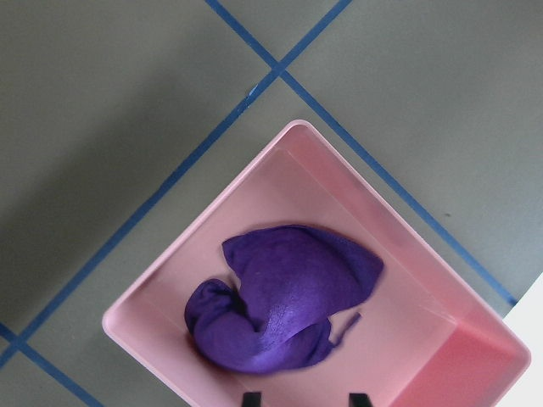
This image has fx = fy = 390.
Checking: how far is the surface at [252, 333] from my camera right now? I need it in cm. 38.4
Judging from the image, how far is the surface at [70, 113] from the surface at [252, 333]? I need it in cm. 29.0
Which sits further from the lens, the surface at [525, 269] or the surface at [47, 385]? surface at [525, 269]
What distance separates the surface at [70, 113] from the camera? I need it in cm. 40.2
